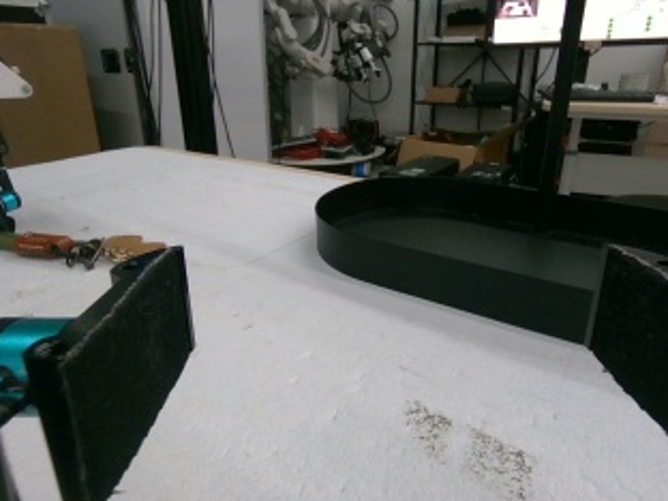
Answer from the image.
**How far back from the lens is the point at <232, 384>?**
It's 8.1 inches away.

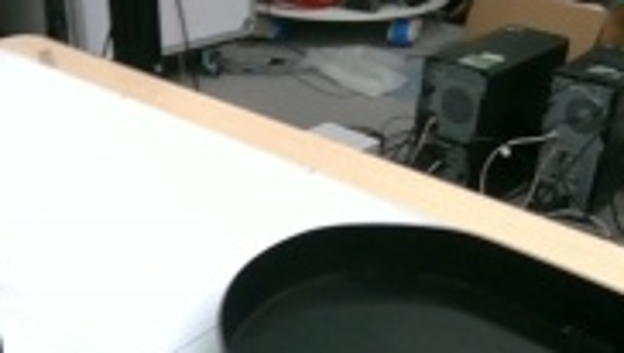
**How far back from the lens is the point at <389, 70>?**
It's 111.2 inches away.

